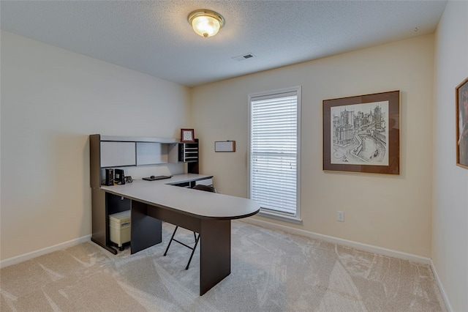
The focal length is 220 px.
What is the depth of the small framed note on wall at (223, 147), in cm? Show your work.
Endpoints: (214, 146), (235, 146)
Real size: about 38.8 cm
Size in the image = 235 - 214 = 21 px
Depth = focal length * real size / size in the image = 220 * 38.8 / 21 = 406.5 cm
